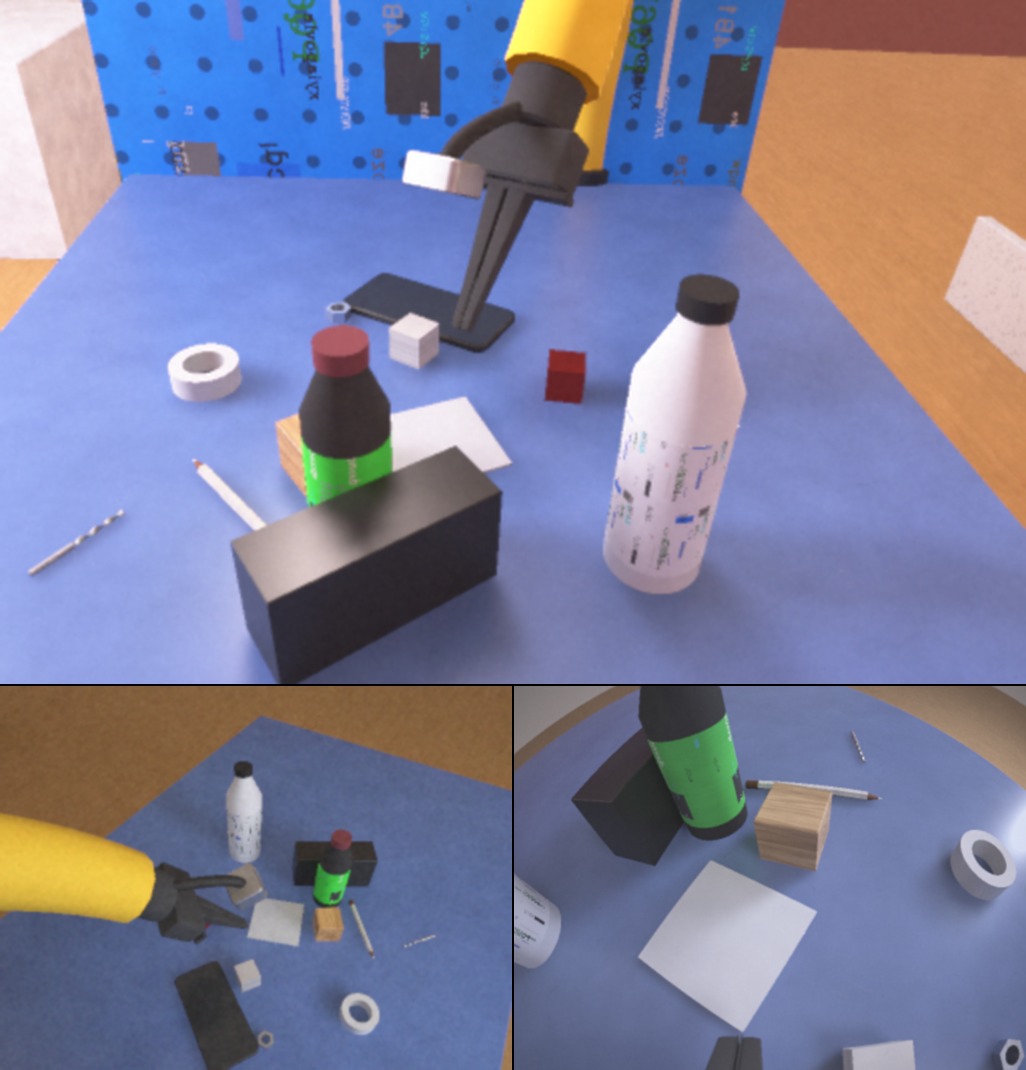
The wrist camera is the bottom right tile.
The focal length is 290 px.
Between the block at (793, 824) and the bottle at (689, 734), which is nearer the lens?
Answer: The bottle
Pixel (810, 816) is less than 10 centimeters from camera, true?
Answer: Nope
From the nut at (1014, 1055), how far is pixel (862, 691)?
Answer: 251.9 centimeters
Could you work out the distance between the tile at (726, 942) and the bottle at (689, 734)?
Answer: 12.2 centimeters
